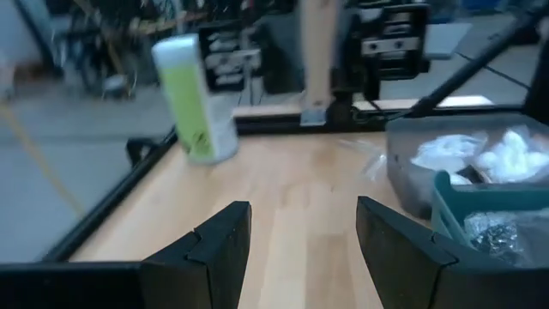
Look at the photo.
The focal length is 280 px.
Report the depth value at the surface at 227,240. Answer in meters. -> Looks like 0.072 m.
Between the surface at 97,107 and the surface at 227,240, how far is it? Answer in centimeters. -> That's roughly 446.6 cm.
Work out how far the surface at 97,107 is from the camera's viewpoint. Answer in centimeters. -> Depth: 375.2 cm.
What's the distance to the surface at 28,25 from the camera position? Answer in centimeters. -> The surface at 28,25 sits about 395.9 cm away.
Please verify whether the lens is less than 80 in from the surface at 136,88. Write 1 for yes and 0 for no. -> 0
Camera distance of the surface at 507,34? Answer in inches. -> About 17.8 in.
